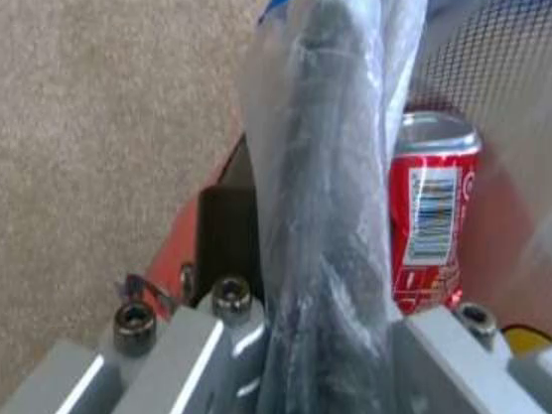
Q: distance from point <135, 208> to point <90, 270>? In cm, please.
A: 5.4
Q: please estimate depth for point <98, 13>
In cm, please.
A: 45.5
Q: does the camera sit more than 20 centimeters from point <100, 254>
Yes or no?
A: Yes.
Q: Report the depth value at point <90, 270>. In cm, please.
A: 36.2
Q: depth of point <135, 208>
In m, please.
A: 0.394
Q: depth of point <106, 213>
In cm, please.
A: 38.3
